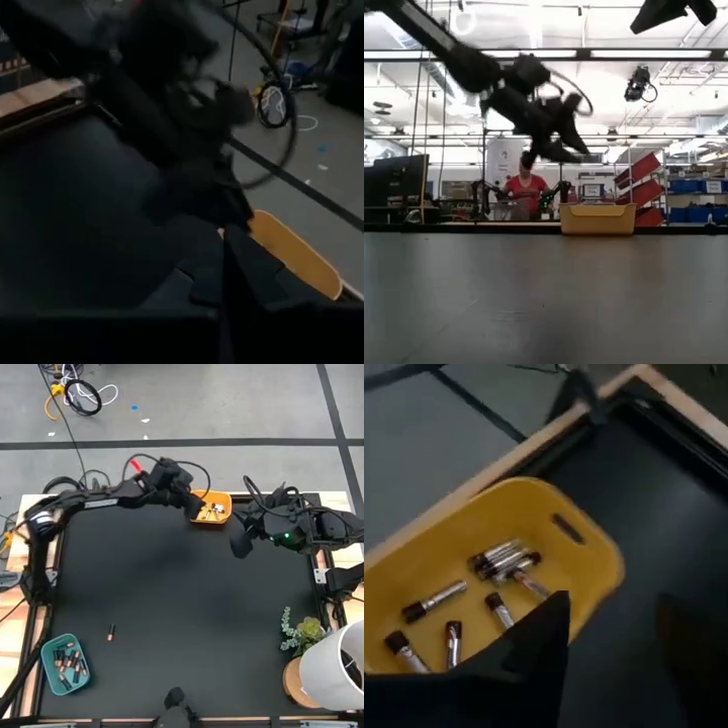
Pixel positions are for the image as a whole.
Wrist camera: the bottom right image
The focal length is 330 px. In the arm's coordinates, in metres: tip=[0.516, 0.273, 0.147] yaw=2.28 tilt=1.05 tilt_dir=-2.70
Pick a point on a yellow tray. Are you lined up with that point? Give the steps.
Yellow tray: pixel (376, 582)
Spot straight below the gripper: (505, 697)
Error right in the picture ≈ -0.088 m
Error up in the picture ≈ 0.041 m
Picture right, in the arm's axes = (cos(yaw), sin(yaw)) = (cos(2.28), sin(2.28)) = (-0.651, 0.759)
Picture up, in the arm's axes = (-sin(yaw), cos(yaw)) = (-0.759, -0.651)
Move = error right × picture right + error up × picture up = -0.088 × (-0.651, 0.759) + 0.041 × (-0.759, -0.651) = (0.026, -0.093) m
Target = tip + move = (0.516, 0.273) + (0.026, -0.093) = (0.542, 0.180) m
Distance to move = √(0.026² + (-0.093)²) = 0.097 m
Lined up (within 0.02 m)? 0.097 ≥ 0.02, so no
